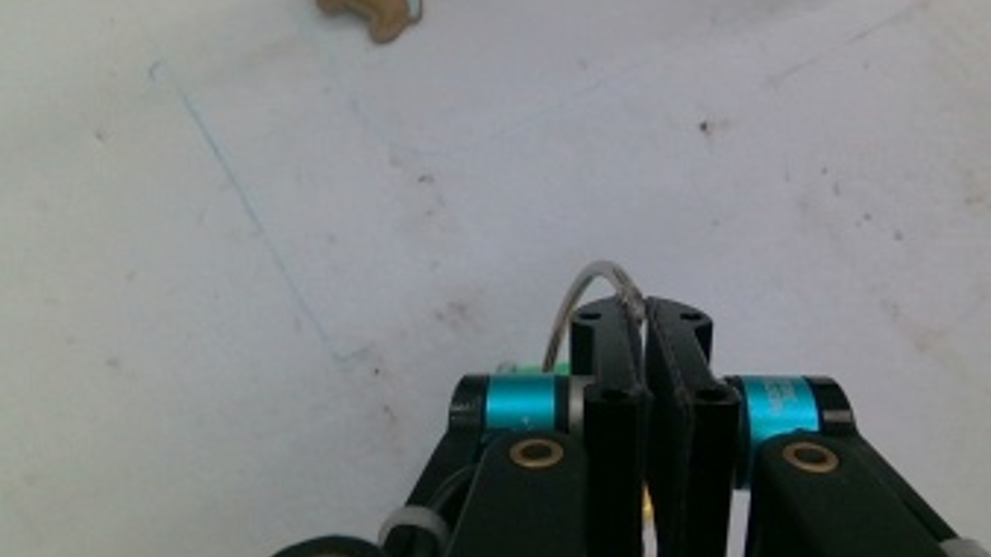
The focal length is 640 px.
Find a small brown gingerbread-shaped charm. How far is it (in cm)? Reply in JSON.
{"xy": [394, 10], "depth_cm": 26.1}
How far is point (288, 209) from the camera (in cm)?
23.2
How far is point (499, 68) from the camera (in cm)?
26.2
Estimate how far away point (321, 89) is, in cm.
25.0
